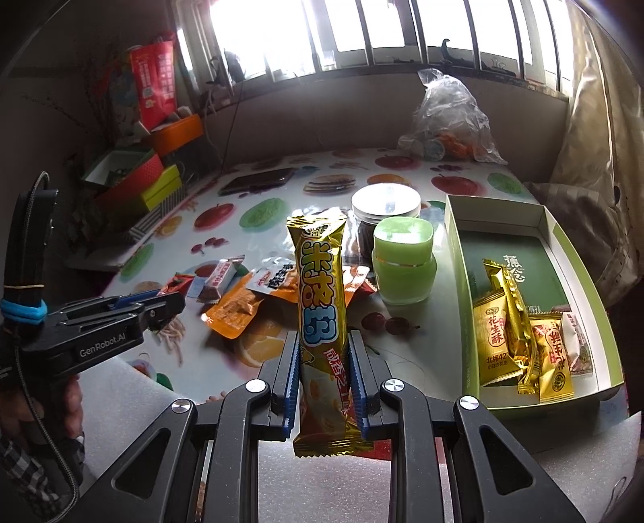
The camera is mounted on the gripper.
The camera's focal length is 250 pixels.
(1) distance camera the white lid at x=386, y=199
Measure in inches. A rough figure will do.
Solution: 9 in
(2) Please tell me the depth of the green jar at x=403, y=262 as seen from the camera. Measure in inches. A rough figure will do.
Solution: 7 in
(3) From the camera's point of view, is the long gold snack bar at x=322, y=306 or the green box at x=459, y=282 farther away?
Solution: the green box
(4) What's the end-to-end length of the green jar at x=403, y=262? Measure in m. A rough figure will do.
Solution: 0.08 m
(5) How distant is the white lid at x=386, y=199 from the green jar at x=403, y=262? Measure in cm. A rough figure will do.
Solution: 8 cm
